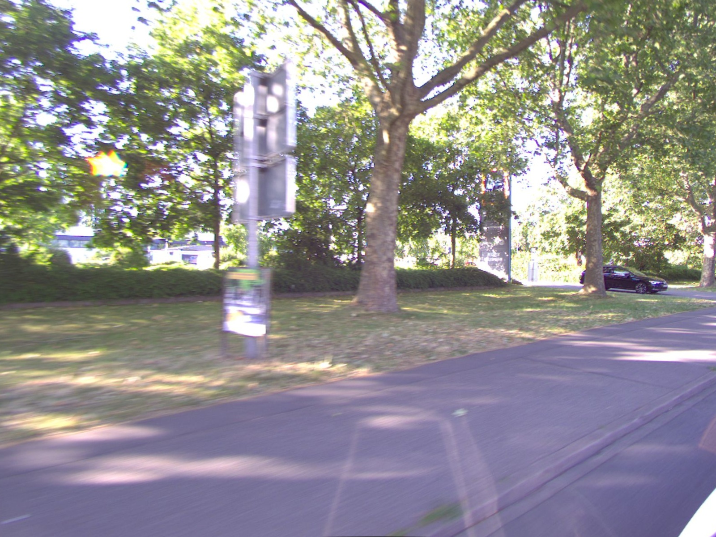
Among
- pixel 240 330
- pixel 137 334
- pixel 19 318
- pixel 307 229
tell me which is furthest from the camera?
pixel 307 229

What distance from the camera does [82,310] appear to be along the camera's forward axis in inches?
458

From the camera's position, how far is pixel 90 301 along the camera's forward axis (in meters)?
13.5

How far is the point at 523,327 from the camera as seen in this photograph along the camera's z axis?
31.0 feet

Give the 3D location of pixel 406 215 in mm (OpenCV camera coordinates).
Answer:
(2642, -2734, 23770)

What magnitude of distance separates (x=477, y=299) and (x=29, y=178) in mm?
17380

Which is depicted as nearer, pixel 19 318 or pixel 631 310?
pixel 19 318

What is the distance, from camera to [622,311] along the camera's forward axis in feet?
43.0

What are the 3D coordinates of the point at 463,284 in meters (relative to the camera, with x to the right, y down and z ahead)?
(5.89, 0.84, 24.33)

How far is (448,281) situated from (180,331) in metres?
16.8

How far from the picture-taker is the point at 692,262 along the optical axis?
4915 centimetres

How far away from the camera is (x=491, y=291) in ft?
68.3

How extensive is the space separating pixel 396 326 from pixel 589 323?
4.79m

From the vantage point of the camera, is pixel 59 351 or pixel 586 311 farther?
pixel 586 311

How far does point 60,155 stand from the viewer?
1716cm

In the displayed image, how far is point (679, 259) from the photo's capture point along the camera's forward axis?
165 ft

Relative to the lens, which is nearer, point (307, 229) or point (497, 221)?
point (307, 229)

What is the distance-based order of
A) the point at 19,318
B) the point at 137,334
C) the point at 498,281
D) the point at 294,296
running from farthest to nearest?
the point at 498,281 > the point at 294,296 > the point at 19,318 > the point at 137,334

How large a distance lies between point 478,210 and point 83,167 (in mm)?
19162

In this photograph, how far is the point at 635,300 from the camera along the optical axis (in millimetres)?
17084

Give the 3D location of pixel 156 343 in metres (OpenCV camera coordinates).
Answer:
(-3.27, 1.19, 7.42)

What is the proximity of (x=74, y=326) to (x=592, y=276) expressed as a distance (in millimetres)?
19321

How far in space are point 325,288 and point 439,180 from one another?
865 centimetres
